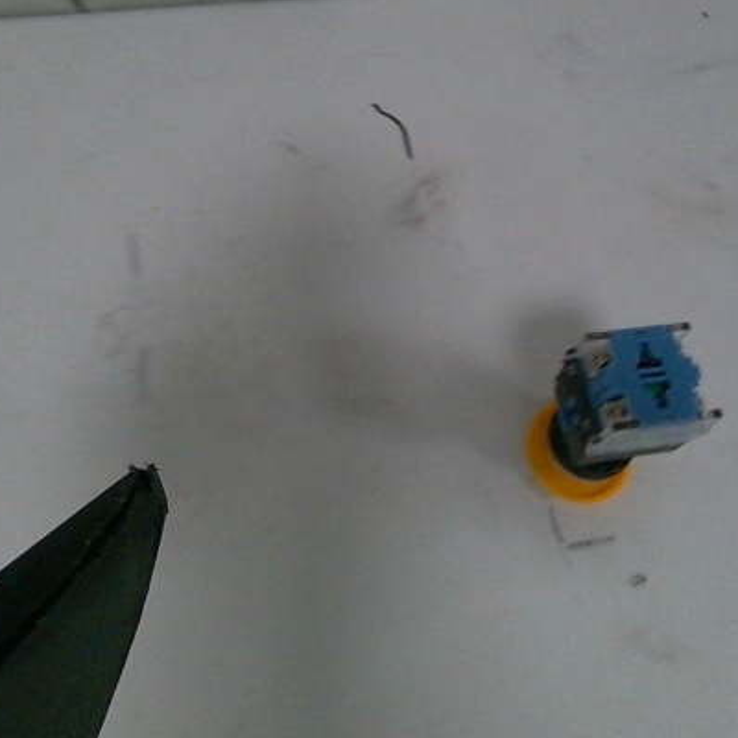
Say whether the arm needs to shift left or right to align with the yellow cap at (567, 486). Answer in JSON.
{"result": "right"}

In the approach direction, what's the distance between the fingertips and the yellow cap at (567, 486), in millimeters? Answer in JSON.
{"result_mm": 116}

